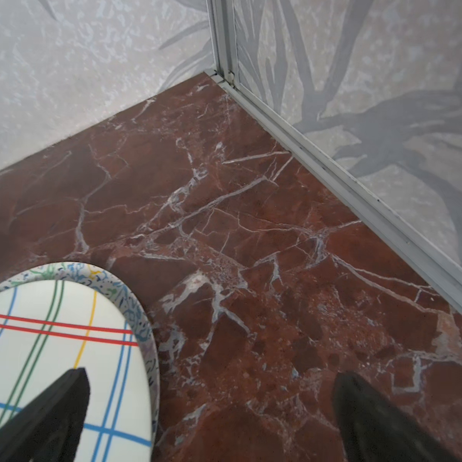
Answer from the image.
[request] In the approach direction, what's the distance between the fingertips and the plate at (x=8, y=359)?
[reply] Roughly 0.097 m ahead of the tips.
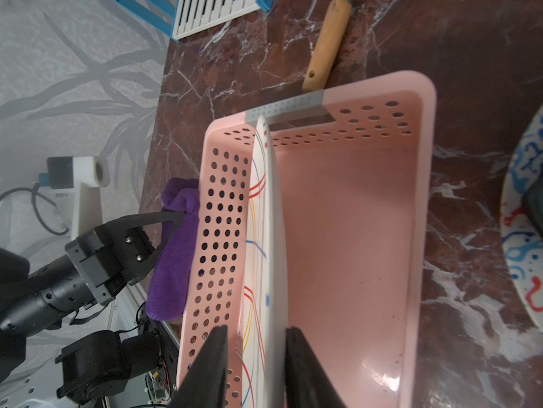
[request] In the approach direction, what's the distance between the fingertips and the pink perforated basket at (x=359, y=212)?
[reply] Roughly 0.129 m ahead of the tips.
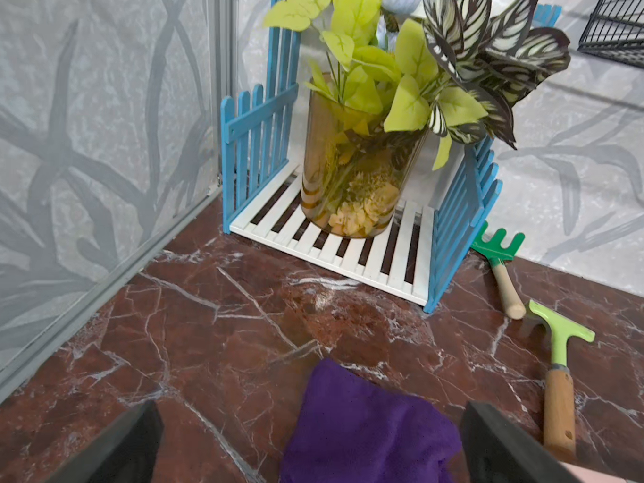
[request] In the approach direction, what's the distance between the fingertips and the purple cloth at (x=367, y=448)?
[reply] Roughly 0.094 m ahead of the tips.
